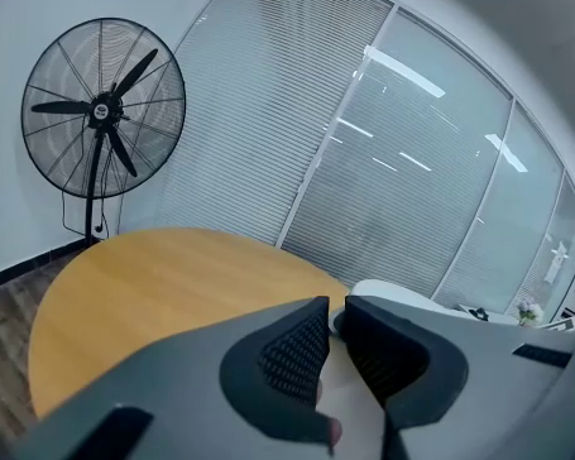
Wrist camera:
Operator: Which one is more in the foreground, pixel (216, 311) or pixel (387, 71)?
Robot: Pixel (216, 311).
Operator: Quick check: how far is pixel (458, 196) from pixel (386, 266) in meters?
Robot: Approximately 0.62 metres.
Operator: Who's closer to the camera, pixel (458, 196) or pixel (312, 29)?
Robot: Pixel (312, 29).
